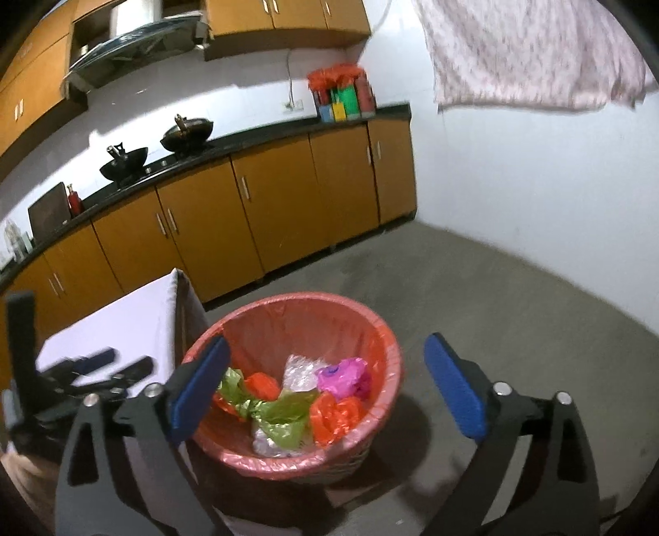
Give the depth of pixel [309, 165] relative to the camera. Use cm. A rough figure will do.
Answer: 124 centimeters.
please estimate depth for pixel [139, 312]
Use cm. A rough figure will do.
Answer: 42 centimeters.
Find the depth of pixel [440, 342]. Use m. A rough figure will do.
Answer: 0.10 meters.
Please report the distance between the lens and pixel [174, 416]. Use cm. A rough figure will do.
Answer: 6 centimeters.
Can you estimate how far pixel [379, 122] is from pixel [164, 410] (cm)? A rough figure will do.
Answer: 160 centimeters.
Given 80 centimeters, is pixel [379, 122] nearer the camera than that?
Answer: No.
